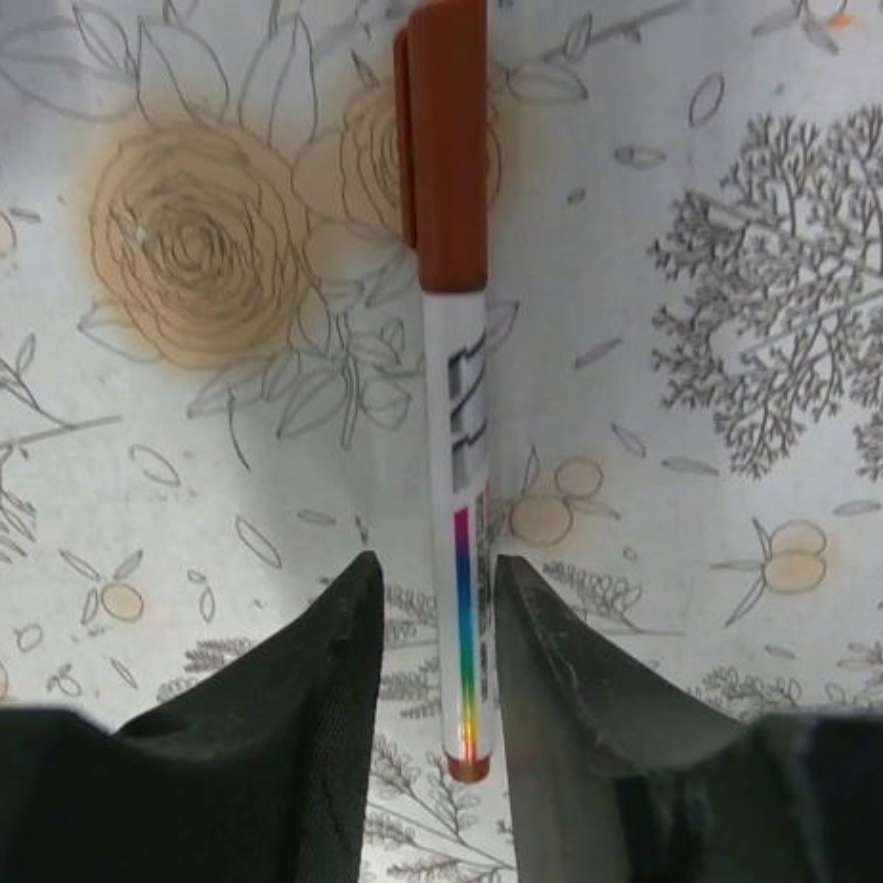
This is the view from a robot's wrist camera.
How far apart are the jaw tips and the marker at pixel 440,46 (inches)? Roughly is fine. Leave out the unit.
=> 3
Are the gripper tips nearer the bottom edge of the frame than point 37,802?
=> no
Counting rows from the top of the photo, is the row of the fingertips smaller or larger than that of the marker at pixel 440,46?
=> larger
